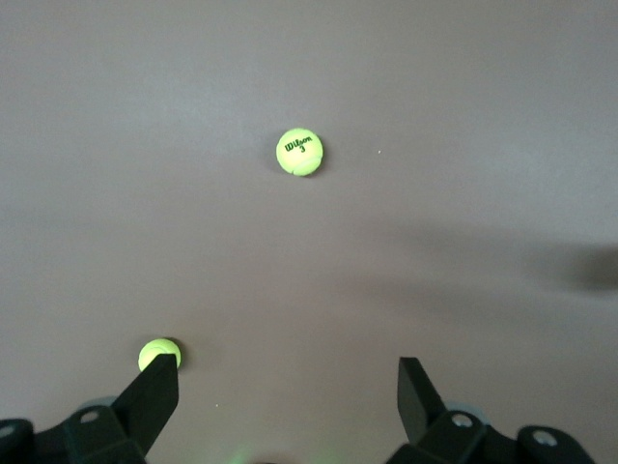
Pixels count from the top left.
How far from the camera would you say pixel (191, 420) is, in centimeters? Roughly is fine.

roughly 69 centimeters

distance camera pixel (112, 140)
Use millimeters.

roughly 603 millimeters

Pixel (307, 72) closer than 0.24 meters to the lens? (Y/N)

N

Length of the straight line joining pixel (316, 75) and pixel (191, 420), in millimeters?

roughly 638 millimeters

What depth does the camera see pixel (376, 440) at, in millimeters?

roughly 674 millimeters

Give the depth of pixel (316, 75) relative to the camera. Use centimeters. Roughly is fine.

roughly 57 centimeters

